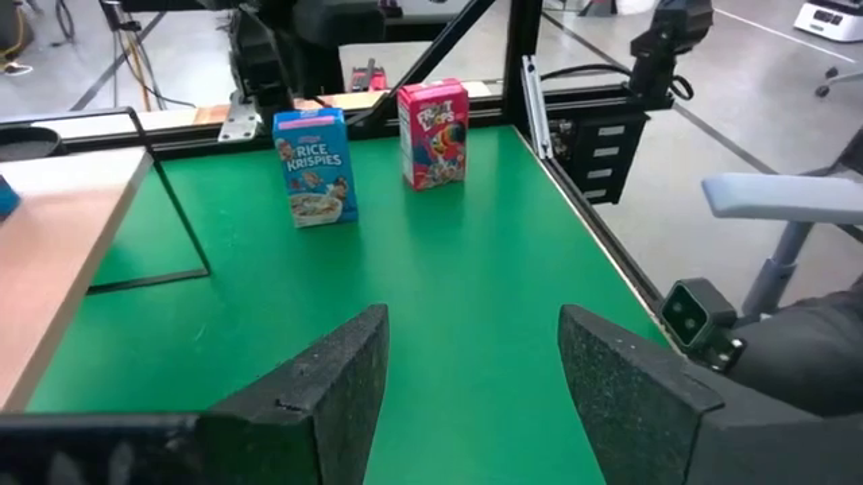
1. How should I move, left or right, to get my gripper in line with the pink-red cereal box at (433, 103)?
Left.
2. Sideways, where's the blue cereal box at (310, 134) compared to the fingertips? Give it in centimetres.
Left by 13.5 centimetres.
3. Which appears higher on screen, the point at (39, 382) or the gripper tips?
The gripper tips.
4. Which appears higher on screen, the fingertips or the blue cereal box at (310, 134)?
The blue cereal box at (310, 134).
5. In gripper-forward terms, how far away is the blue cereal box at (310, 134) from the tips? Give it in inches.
13.7 inches.
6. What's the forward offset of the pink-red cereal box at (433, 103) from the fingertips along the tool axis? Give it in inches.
16.5 inches.
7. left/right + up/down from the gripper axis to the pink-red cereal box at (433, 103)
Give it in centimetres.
Left by 1.4 centimetres; up by 4.0 centimetres.
